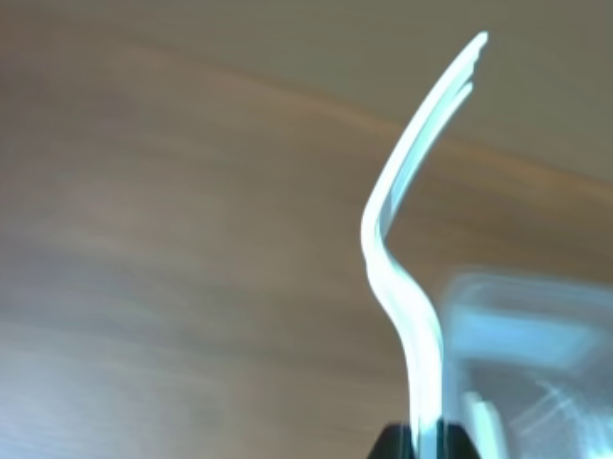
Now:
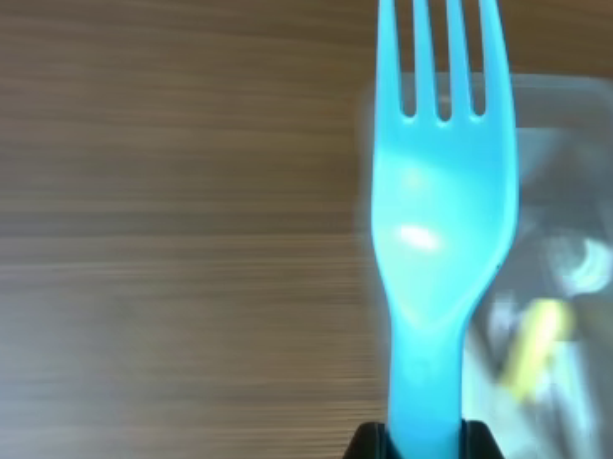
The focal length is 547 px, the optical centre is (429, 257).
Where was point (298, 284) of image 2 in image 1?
[359, 428]
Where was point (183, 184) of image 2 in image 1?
[282, 323]
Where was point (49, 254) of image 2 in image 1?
[166, 366]
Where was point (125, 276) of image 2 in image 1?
[220, 396]
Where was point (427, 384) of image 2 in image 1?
moved
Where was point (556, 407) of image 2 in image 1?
out of view
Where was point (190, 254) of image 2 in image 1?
[276, 385]
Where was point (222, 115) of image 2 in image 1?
[323, 269]
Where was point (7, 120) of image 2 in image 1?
[159, 250]
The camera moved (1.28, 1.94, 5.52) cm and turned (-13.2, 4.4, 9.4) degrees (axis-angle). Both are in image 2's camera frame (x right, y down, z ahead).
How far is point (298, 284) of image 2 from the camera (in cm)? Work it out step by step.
Match in image 1: (359, 428)
Lens distortion: small
Without the rotation = (359, 428) rotated by (13.2, -4.4, -9.4) degrees = (338, 310)
Parallax in x = 338 − 298 = 40 px
Pixels from centre = 338 − 429 = -91 px
Depth = (focal length × move right − pixels from centre × move ahead) / parallax = (547 × 1.28 − (-91) × 5.52) / 40 = (700.16 − (-502.32)) / 40 = 1202.48 / 40 = 30.1 cm
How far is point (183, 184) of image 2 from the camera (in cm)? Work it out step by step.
Match in image 1: (282, 323)
Lens distortion: small
Without the rotation = (282, 323) rotated by (13.2, -4.4, -9.4) degrees = (240, 224)
Parallax in x = 240 − 183 = 57 px
Pixels from centre = 240 − 429 = -189 px
Depth = (focal length × move right − pixels from centre × move ahead) / parallax = (547 × 1.28 − (-189) × 5.52) / 57 = (700.16 − (-1043.28)) / 57 = 1743.44 / 57 = 30.6 cm
